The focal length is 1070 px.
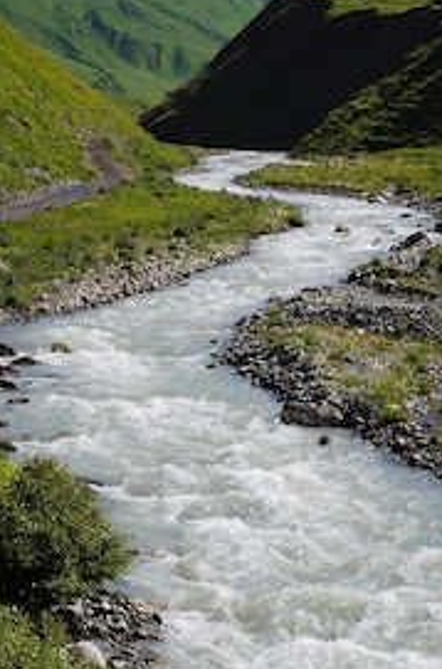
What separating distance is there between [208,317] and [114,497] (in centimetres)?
2769

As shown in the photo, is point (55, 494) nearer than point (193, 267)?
Yes

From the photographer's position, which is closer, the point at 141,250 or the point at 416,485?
the point at 416,485

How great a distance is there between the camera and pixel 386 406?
44350 mm

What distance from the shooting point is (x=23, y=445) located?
3985cm

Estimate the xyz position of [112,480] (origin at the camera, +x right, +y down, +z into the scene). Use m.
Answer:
(-3.80, 5.09, 37.54)

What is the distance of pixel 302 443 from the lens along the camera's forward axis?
137ft

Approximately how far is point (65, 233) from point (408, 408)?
40.0 metres

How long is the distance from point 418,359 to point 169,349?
509 inches

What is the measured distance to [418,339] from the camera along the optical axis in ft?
180

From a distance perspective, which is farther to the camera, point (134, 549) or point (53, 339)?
point (53, 339)

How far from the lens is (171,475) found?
126 ft

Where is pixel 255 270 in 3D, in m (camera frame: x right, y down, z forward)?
(2.51, -4.64, 76.96)

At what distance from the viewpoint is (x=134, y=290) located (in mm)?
69992

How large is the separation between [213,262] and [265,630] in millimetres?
53250

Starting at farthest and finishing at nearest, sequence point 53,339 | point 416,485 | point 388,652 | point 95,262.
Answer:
1. point 95,262
2. point 53,339
3. point 416,485
4. point 388,652

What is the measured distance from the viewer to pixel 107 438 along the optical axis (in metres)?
41.7

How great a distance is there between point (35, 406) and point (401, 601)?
2058 centimetres

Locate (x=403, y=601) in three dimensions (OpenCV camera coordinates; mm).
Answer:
(4991, 7273, 29292)

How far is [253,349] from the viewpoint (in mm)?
53743

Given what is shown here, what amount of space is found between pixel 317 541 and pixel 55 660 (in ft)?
54.0

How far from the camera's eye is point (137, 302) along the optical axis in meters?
66.8

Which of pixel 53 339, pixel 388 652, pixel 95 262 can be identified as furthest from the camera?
pixel 95 262
